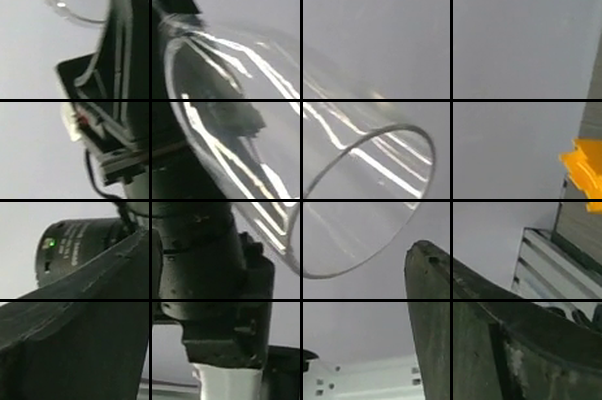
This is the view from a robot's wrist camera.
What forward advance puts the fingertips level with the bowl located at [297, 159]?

2.4 centimeters

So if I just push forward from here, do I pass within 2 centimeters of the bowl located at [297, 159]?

yes

